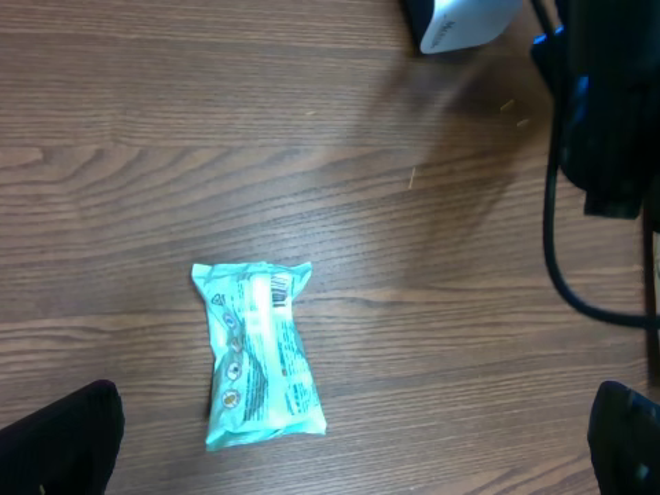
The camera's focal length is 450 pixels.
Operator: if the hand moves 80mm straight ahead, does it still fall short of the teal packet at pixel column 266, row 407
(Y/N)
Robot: Y.
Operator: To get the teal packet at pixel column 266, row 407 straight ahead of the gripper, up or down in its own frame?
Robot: Down.
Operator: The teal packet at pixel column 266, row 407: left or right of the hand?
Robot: Left.
